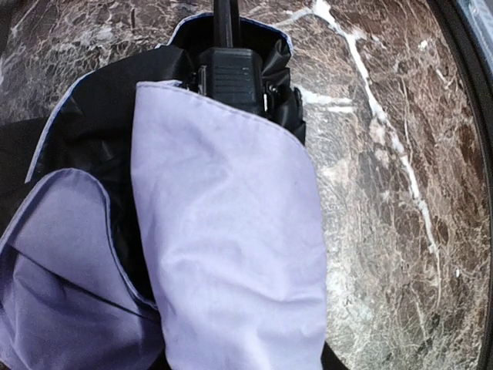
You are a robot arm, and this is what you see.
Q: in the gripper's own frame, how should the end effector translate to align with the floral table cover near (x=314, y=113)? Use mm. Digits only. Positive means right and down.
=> not found
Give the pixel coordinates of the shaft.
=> (x=224, y=19)
